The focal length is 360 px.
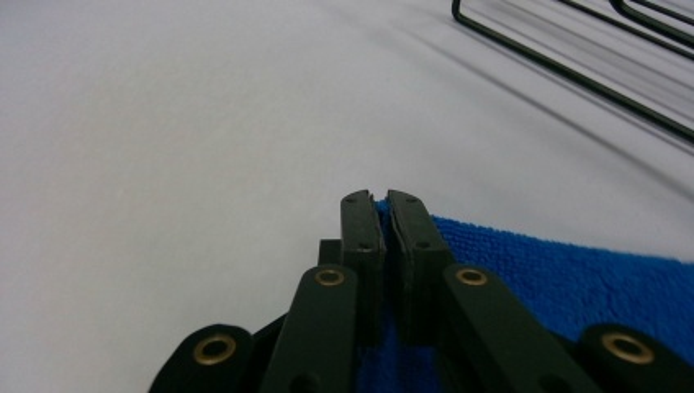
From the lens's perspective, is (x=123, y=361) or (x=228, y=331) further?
(x=123, y=361)

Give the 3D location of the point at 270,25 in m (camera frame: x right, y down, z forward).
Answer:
(-0.045, -0.101, 0.210)

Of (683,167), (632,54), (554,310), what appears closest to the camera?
(554,310)

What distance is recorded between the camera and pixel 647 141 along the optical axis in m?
0.157

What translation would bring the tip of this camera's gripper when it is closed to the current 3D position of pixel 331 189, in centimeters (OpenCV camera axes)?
(-1.5, -1.0, 4.3)

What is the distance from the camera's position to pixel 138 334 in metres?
0.132

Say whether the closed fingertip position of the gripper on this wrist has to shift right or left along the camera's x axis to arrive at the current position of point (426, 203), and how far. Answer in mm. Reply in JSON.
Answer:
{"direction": "right", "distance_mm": 25}

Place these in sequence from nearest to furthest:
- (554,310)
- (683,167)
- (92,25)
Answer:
1. (554,310)
2. (683,167)
3. (92,25)

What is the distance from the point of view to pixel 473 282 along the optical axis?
68 millimetres

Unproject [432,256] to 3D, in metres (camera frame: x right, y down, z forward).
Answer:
(0.019, 0.013, 0.077)

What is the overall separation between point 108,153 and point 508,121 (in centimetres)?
19.3

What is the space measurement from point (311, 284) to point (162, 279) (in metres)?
0.100

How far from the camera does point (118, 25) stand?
0.220 m

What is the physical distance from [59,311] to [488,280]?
0.517 feet

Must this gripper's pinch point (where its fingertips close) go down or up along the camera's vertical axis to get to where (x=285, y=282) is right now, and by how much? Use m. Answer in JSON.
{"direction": "down", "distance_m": 0.027}

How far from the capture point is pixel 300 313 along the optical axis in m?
0.060

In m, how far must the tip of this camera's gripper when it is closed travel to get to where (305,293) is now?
0.051

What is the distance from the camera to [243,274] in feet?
0.460

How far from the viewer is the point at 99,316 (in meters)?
0.136

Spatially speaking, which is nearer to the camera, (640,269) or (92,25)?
(640,269)

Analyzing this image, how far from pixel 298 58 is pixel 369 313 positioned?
158mm

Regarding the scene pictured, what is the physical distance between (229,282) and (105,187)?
8.0 cm

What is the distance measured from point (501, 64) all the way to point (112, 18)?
0.775 feet

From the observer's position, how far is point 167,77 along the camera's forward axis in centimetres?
19.5

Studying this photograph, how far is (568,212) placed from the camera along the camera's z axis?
144mm

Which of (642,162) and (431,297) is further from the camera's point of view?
(642,162)

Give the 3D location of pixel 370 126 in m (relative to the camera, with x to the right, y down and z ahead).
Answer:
(0.012, -0.033, 0.170)
